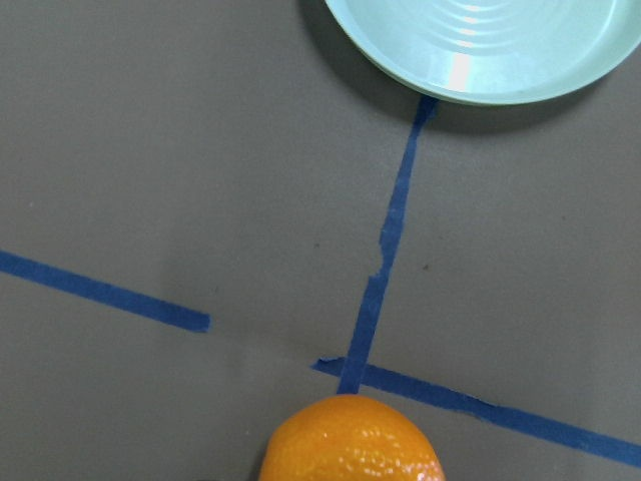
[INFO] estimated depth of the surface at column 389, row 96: 241 millimetres
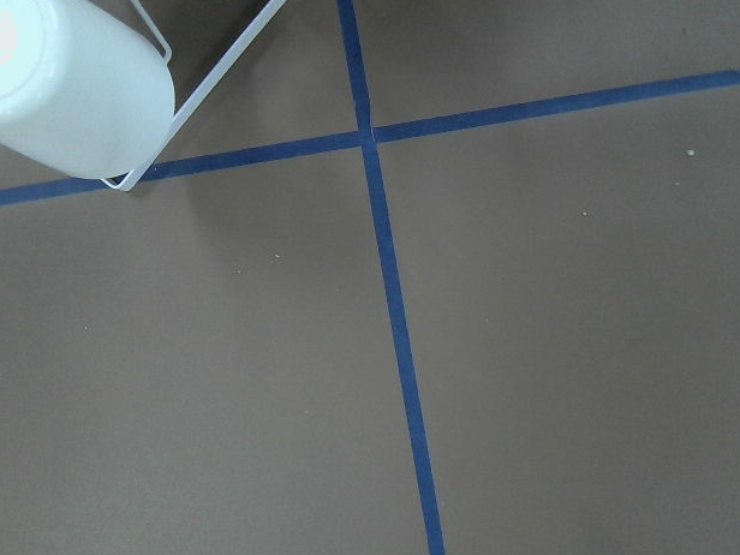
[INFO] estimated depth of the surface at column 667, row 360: 354 millimetres
